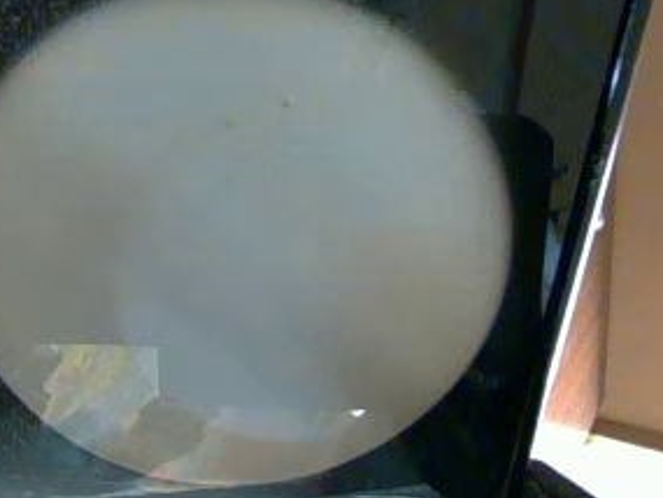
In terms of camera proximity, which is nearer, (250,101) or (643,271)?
(250,101)

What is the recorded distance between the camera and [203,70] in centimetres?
6.7

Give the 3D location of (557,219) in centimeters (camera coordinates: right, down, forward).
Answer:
(2.2, -0.3, 7.9)

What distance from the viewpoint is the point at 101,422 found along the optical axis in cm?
8.0

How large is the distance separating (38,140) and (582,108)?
0.167ft

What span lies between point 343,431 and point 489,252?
0.025 m

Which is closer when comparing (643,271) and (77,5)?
(77,5)

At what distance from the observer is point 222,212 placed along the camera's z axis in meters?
0.072

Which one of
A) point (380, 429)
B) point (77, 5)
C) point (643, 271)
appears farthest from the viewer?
point (643, 271)

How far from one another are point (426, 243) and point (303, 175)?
0.047 feet

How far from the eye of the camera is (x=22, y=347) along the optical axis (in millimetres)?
75

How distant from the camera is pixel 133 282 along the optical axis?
7.4cm

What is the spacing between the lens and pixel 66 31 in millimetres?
64

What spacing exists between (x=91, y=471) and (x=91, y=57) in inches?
1.83

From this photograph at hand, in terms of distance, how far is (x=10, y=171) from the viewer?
0.222 feet

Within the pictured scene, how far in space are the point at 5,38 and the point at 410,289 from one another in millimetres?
46

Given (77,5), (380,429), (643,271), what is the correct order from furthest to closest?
(643,271), (380,429), (77,5)

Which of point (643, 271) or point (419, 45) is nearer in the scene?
point (419, 45)

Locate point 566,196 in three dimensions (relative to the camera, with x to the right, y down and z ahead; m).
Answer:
(0.023, -0.005, 0.078)

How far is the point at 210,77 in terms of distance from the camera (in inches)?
2.64

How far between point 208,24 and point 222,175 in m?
0.014

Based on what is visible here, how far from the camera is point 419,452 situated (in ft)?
0.290

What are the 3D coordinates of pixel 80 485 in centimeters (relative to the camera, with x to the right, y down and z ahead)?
(-2.9, 2.7, 8.4)
